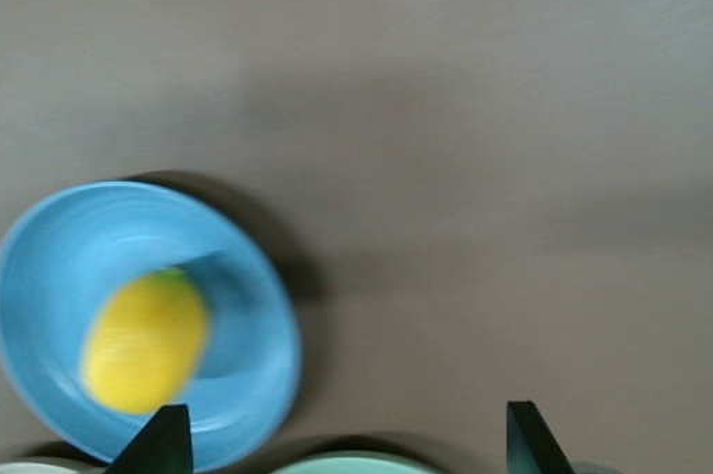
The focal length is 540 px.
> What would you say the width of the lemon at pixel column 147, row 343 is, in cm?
6.1 cm
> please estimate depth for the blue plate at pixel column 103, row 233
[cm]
32.9 cm
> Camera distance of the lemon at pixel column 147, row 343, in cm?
29.0 cm
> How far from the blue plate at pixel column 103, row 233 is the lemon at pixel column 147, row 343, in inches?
3.3 in
